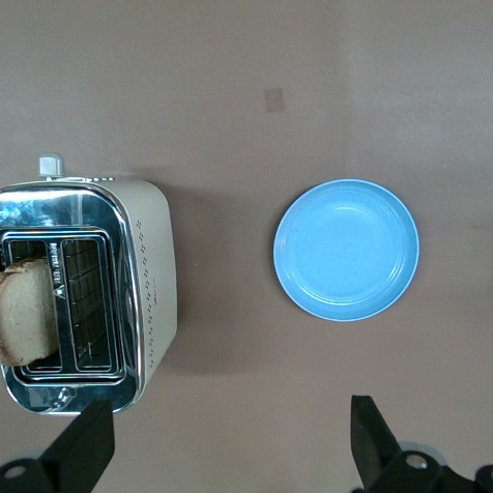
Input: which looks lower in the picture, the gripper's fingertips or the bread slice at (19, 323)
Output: the gripper's fingertips
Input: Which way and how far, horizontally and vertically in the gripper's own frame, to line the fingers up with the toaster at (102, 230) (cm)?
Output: left by 14.3cm, up by 6.4cm
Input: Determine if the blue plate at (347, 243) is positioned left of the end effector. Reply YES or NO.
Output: NO
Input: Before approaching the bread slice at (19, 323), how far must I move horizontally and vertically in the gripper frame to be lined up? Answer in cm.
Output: left by 22.0cm, down by 2.4cm
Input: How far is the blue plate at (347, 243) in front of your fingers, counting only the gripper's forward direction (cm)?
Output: 40.3cm
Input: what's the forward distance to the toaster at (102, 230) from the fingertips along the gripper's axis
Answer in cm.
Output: 22.8cm
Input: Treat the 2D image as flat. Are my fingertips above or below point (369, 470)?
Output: above
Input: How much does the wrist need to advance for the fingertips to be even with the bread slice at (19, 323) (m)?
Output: 0.213m
